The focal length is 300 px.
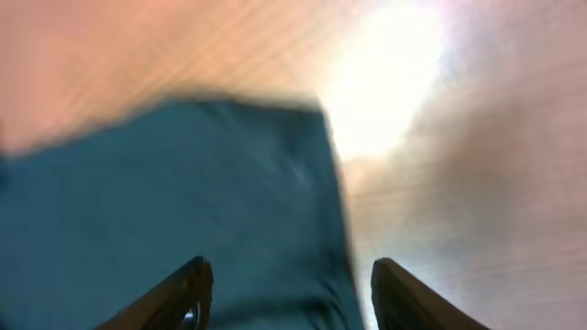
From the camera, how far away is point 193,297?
79mm

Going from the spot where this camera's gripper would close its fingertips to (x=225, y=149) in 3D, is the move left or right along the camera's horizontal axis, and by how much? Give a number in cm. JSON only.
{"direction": "left", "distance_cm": 4.2}

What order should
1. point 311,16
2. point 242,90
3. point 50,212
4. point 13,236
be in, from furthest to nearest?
point 13,236, point 50,212, point 242,90, point 311,16

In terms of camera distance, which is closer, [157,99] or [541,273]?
[541,273]

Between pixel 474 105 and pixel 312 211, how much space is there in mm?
99

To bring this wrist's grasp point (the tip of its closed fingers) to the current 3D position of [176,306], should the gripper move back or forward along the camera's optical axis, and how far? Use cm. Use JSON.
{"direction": "back", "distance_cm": 2.6}

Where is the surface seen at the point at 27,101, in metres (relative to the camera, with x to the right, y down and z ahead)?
(-0.239, -0.057, 0.267)

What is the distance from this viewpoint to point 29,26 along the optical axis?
24.8 cm

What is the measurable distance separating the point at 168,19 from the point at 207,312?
0.18 metres

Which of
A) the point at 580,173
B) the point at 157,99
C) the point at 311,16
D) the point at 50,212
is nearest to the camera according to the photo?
the point at 580,173

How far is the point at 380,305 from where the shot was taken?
87 mm

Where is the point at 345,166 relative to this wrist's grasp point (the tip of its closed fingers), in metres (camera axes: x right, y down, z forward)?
(0.030, -0.033, 0.069)

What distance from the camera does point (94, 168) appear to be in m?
0.25

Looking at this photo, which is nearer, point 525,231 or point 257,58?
point 525,231

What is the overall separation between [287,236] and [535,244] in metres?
0.12

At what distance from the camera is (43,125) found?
263mm

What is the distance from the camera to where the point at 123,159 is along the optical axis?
0.23m

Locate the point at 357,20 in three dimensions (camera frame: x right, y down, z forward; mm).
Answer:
(34, -72, 150)

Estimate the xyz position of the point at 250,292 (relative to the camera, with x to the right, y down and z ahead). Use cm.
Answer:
(-2.7, 8.9, 20.4)

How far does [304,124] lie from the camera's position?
0.555 ft

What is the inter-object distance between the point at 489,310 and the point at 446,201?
0.06 metres

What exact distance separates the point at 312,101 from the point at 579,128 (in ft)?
0.39

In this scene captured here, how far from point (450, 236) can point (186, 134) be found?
17.1 centimetres

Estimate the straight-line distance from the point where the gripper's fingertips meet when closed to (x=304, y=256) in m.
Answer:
0.09

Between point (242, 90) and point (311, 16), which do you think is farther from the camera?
point (242, 90)

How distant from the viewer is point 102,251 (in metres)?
0.26

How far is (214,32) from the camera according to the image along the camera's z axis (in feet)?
0.60
